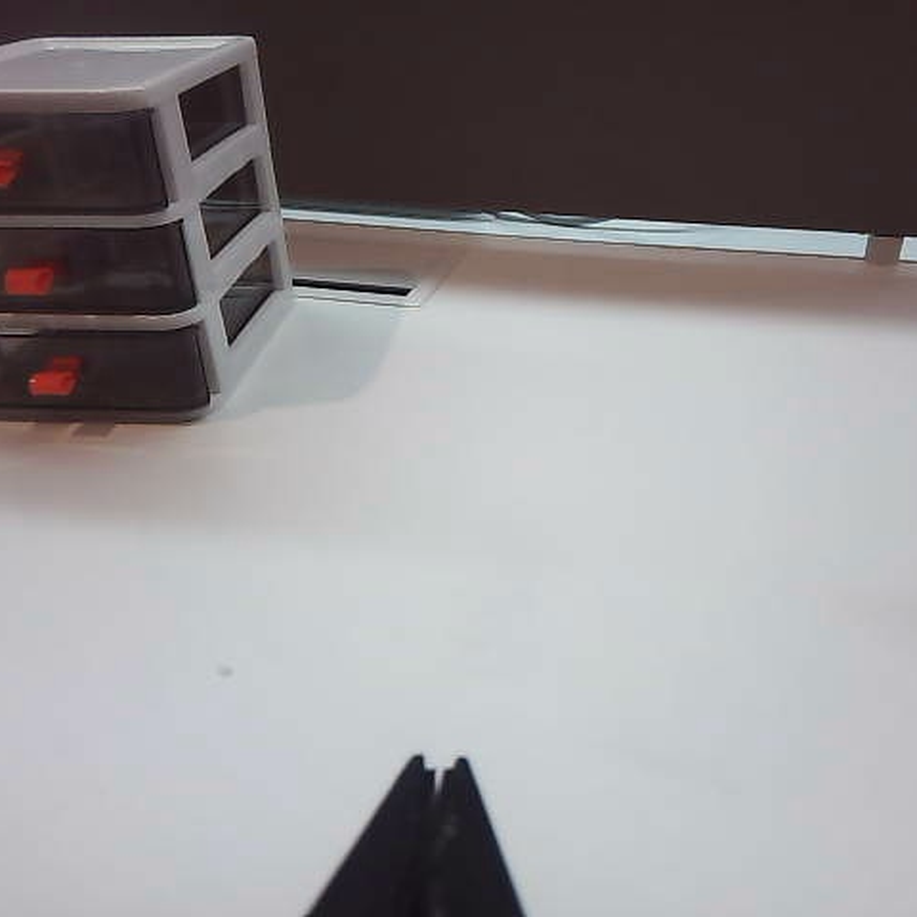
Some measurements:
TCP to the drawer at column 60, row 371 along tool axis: 12.5 in
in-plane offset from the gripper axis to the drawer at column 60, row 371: left by 8.8 in and down by 4.2 in
